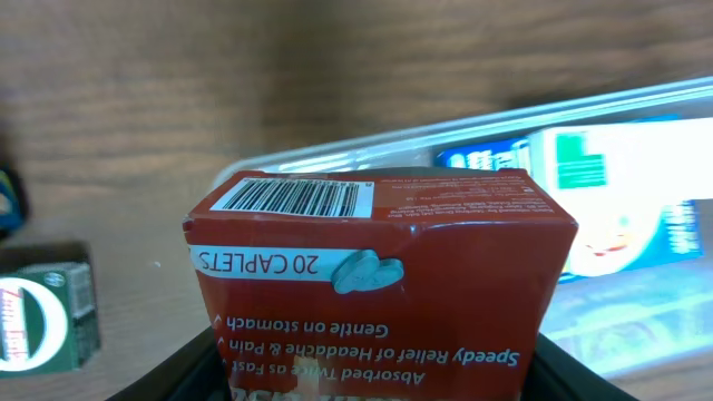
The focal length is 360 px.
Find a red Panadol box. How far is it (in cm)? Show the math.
Position in the image: (377, 271)
Edges: (199, 284), (555, 284)
Size in the image = 555 - 199 = 356 px
Actual size ≈ 6.2 cm
Distance = focal length * actual size / size in the image = 360 * 6.2 / 356 = 6.3 cm
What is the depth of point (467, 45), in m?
0.258
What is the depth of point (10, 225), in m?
0.227
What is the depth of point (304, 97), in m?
0.247
